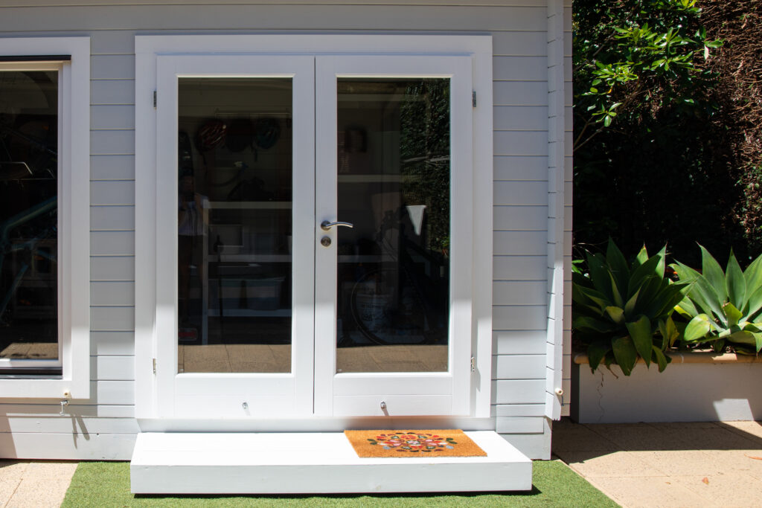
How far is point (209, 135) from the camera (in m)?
3.254
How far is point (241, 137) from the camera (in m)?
3.260
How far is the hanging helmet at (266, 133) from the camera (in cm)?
326.2
